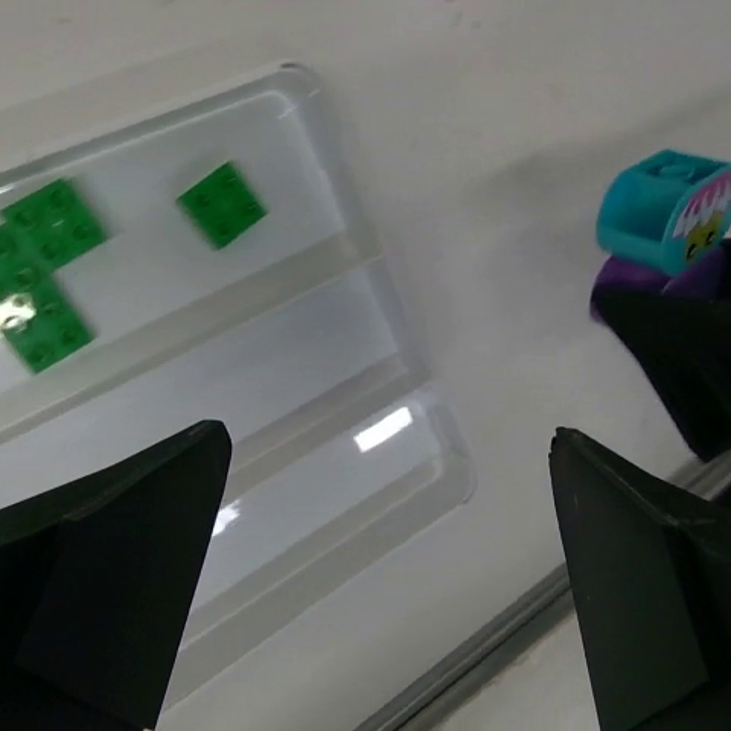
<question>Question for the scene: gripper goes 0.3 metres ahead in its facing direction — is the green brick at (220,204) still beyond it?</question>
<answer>No</answer>
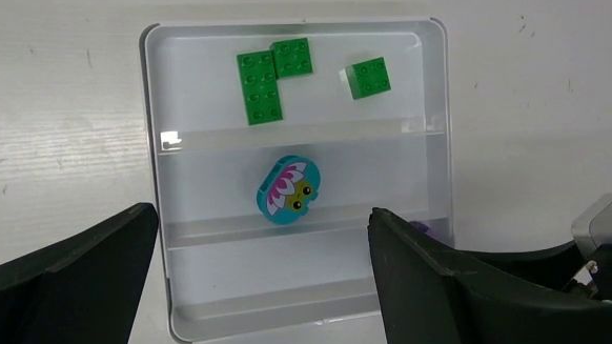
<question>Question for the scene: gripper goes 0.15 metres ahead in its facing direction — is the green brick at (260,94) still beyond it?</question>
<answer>Yes</answer>
